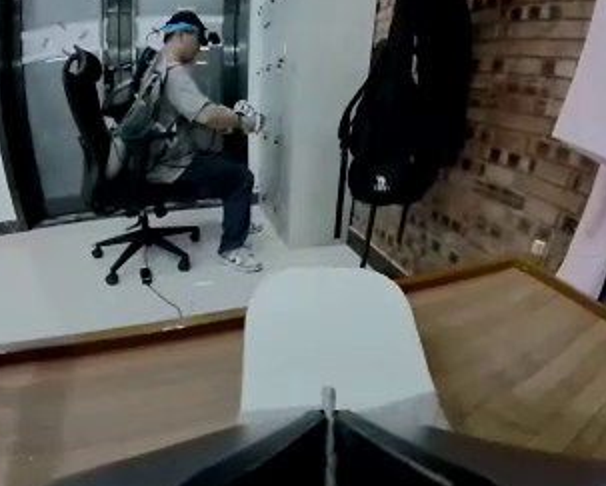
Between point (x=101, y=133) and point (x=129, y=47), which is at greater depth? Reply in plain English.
Point (x=129, y=47) is the more distant one.

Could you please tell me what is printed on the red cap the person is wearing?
The cap isn't red; it is a dark one with a blue band around it.

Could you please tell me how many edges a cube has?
Twelve edges

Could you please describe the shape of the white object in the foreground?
A flat panel with rounded top corners

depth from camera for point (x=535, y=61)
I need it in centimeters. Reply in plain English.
Close to 74 centimetres.

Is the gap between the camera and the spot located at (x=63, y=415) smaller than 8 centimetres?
nope

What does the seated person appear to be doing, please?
The person seems to be working with gloved hands at the front of a tall white cabinet or panel.

